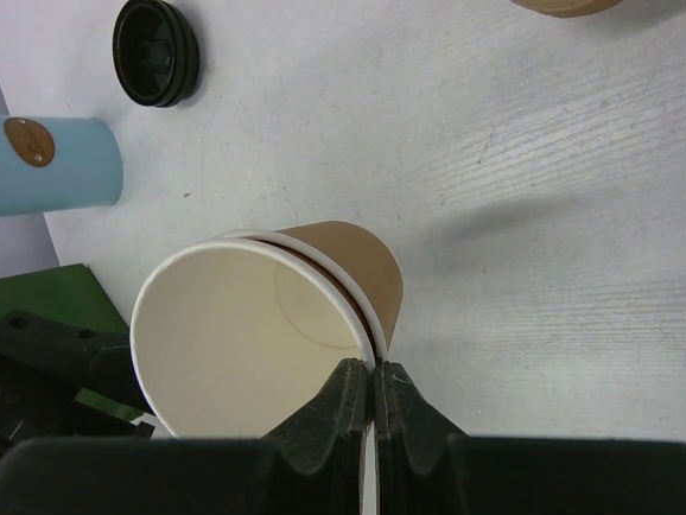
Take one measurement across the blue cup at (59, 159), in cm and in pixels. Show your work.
True size ≈ 9.8 cm
Edge pixels: (59, 119), (59, 209)
Apparent size = 209 - 119 = 90 px
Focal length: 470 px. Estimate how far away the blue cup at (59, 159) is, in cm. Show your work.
Distance from the camera = focal length · true size / apparent size = 470 · 9.8 / 90 = 51.2 cm
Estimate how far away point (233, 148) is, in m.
0.421
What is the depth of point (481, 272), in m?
0.305
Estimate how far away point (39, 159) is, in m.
0.475
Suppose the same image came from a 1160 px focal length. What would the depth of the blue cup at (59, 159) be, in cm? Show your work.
Distance from the camera = focal length · true size / apparent size = 1160 · 9.8 / 90 = 126.3 cm
